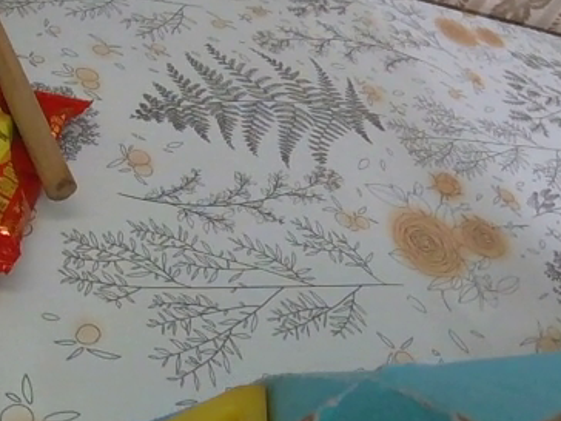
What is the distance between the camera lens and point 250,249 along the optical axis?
0.269 meters

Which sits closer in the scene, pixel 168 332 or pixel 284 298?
pixel 168 332

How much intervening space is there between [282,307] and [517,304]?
0.135 meters

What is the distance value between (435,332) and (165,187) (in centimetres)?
14.1

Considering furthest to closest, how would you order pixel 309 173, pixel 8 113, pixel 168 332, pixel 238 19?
1. pixel 238 19
2. pixel 309 173
3. pixel 8 113
4. pixel 168 332

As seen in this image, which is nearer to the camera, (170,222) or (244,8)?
(170,222)

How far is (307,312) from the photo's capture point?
25.8 cm

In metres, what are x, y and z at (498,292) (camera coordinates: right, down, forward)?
(0.113, 0.042, 0.314)

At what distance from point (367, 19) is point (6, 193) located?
333mm

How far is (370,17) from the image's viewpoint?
1.543 ft

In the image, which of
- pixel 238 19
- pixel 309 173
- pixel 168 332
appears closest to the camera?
pixel 168 332

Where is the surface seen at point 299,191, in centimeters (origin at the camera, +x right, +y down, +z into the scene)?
(1.0, -0.9, 30.6)

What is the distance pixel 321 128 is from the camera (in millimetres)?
349

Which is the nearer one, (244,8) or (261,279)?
(261,279)

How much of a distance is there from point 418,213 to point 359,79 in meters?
0.116

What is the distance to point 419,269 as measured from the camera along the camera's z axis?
0.303 metres

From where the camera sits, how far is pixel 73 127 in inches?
10.86

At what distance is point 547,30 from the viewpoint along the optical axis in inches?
24.37

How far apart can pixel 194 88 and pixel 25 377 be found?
184 millimetres

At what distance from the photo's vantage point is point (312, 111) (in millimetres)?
356

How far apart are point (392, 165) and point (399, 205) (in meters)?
0.032

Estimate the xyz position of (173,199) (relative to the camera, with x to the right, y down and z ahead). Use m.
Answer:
(-0.048, -0.005, 0.270)

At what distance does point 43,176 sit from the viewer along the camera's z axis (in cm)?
22.3
